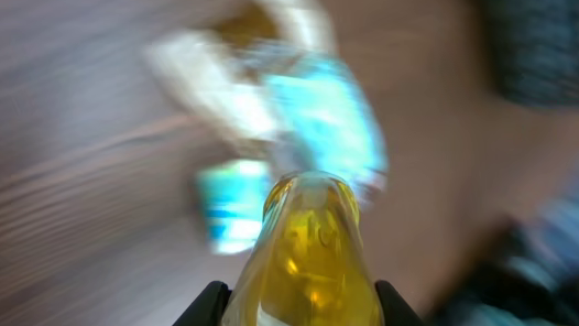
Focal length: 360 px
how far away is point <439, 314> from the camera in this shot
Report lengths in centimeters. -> 50.1 cm
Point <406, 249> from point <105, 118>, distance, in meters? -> 0.381 m
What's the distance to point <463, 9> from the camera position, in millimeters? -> 510 mm
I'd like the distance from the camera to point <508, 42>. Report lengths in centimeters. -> 48.5 cm
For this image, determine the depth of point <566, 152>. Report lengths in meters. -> 0.734 m
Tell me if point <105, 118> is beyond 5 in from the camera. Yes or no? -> Yes
